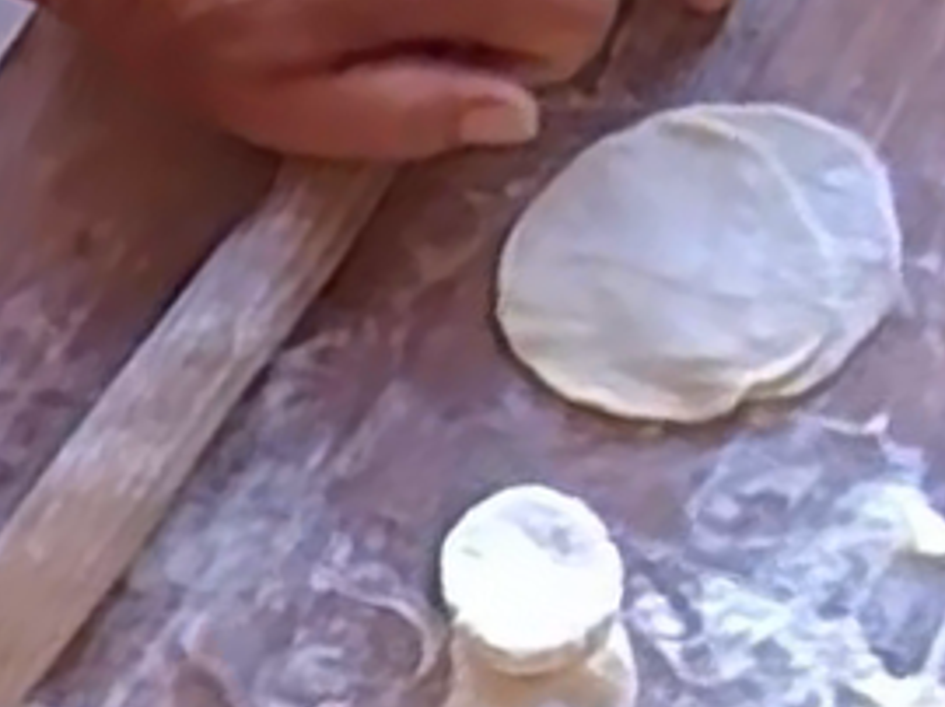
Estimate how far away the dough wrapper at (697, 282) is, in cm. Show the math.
Opposite edges: (494, 277), (902, 280)
Physical size ≈ 8.7 cm
Apparent size = √((902 - 494)² + (280 - 277)²) = 408 px
Focal length ≈ 2380 px
Depth = focal length · physical size / apparent size = 2380 · 8.7 / 408 = 50.8 cm
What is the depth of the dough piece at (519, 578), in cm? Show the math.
Opposite edges: (528, 484), (528, 674)
Physical size ≈ 3.9 cm
Apparent size = 674 - 484 = 190 px
Depth = focal length · physical size / apparent size = 2380 · 3.9 / 190 = 48.9 cm
